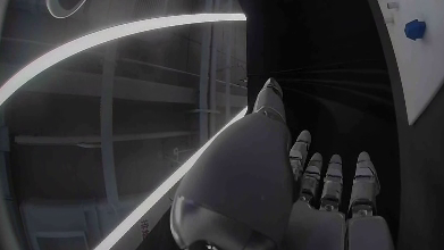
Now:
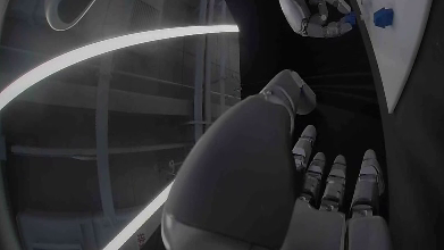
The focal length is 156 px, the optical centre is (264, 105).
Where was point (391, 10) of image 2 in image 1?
[424, 24]
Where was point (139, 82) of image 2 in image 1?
[144, 69]
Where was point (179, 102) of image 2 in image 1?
[185, 90]
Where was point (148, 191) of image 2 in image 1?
[152, 178]
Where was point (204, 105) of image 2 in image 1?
[210, 93]
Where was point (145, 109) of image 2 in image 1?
[150, 97]
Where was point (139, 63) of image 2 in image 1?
[144, 50]
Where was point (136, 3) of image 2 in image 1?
out of view
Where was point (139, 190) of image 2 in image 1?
[143, 177]
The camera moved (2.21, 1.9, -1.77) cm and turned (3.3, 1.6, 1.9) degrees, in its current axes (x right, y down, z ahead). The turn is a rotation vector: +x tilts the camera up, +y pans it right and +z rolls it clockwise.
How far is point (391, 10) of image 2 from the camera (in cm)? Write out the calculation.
In image 1: (424, 24)
Lens distortion: too large to triangulate
Estimated depth ≈ 13.4 cm
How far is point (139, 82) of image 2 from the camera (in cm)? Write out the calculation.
In image 1: (144, 69)
Lens distortion: too large to triangulate
Estimated depth ≈ 170.1 cm
